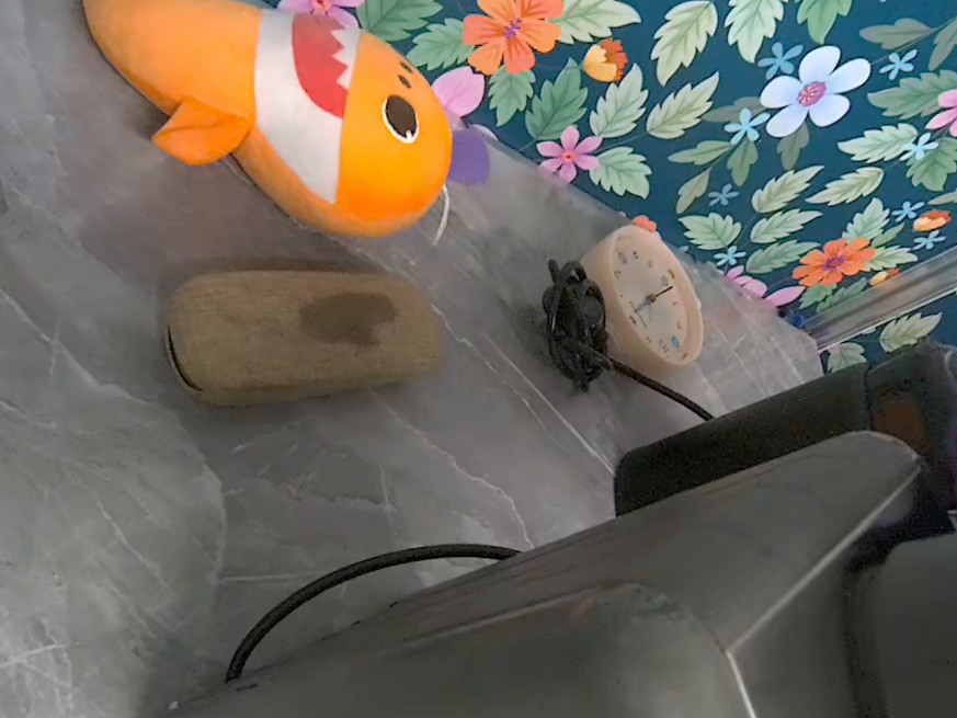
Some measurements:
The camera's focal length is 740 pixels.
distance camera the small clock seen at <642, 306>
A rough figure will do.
62 centimetres

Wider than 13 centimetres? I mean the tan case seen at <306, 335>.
no

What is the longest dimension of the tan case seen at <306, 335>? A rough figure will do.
15 centimetres

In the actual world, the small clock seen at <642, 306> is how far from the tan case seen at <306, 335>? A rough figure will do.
32 centimetres

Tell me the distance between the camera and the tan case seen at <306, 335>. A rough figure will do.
38 centimetres

